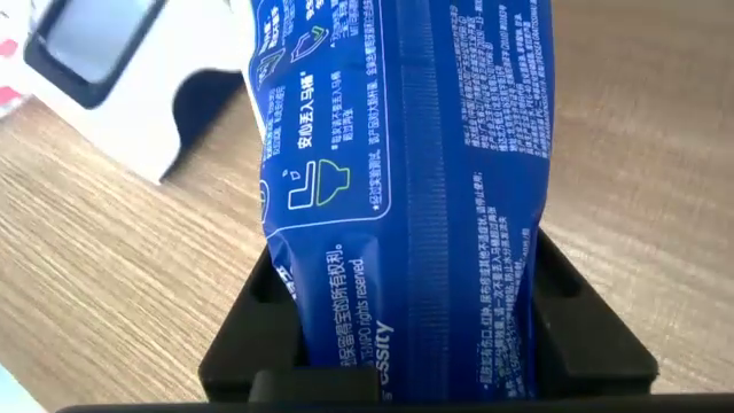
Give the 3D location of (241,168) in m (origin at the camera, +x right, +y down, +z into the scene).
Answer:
(-0.072, -0.021, 0.217)

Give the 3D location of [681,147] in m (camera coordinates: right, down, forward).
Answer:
(0.138, -0.025, 0.164)

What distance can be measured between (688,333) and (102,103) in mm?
268

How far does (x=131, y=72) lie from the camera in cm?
17.7

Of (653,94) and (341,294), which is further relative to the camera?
(653,94)

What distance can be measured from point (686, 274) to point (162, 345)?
0.24 m

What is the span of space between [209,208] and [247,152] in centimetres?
3.9

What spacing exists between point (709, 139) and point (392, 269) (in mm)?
178

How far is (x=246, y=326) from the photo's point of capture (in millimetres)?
77

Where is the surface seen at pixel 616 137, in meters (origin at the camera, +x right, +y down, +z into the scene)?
(0.115, -0.031, 0.172)

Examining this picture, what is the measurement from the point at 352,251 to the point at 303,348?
0.02 m

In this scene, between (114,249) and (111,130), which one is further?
(114,249)

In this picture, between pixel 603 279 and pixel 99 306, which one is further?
pixel 99 306

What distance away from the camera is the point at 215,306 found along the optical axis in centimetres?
19.3

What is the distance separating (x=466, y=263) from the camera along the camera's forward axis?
6.7 centimetres

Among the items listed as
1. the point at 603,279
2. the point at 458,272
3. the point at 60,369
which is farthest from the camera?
the point at 60,369

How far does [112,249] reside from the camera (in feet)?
0.73

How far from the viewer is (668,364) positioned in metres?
0.14

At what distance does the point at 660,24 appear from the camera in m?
0.18

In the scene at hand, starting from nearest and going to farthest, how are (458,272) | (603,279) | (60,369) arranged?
(458,272), (603,279), (60,369)

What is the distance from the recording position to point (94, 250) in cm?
22.5

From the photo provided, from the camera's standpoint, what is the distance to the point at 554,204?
16.8 cm

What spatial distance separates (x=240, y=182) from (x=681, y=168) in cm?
21.4
